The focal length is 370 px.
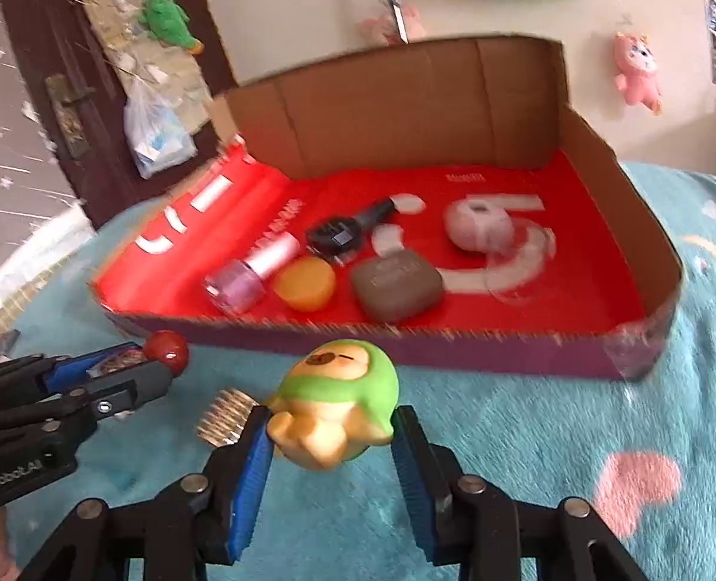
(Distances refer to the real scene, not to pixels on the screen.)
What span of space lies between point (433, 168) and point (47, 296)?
1.817 feet

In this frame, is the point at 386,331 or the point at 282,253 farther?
the point at 282,253

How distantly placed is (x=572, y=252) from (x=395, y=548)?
20.9 centimetres

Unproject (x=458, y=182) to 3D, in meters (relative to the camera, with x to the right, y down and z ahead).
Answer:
(0.097, -0.104, 0.330)

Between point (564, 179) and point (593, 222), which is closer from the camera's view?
point (593, 222)

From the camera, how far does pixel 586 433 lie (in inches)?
5.12

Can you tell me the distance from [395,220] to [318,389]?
0.692ft

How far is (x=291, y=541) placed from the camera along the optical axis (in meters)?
0.12

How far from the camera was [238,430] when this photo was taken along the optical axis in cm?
15.0

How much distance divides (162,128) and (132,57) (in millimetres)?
276

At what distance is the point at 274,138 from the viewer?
38.5 centimetres

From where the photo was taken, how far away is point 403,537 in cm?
11.7

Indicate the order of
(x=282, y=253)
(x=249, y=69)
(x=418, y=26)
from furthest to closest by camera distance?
(x=249, y=69) > (x=418, y=26) > (x=282, y=253)

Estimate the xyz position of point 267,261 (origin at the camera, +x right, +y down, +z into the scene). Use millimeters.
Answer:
(-66, -22, 259)

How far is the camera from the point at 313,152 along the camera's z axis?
15.23 inches

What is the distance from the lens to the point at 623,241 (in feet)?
0.53

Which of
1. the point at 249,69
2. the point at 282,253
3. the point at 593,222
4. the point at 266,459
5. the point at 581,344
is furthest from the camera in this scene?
the point at 249,69

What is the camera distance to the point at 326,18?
3.189ft

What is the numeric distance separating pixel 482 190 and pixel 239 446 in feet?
0.97

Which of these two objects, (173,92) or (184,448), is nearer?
(184,448)

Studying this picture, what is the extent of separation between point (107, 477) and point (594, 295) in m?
0.31

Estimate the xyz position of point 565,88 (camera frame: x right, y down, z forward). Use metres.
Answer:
(0.181, -0.178, 0.243)

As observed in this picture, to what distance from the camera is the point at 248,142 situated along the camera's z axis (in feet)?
1.29
